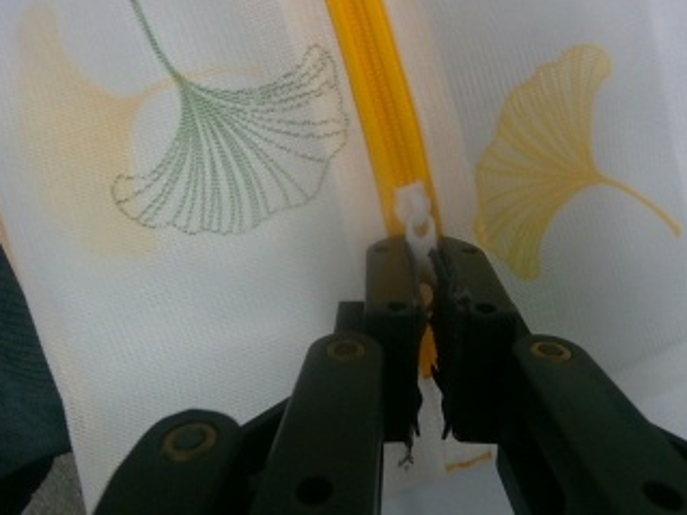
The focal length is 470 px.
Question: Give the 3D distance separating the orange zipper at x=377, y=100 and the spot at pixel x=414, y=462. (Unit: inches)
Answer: Roughly 3.4 inches in a straight line.

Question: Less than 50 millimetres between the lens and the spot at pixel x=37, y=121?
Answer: no

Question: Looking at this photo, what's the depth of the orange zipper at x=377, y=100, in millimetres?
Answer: Roughly 116 millimetres.

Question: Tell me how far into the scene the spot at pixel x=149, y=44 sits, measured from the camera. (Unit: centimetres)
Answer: The camera is 11.5 centimetres from the spot at pixel x=149, y=44.

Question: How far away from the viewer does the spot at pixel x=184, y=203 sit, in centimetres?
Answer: I'd say 12.1 centimetres.

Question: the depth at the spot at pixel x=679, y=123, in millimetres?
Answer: Depth: 119 millimetres.

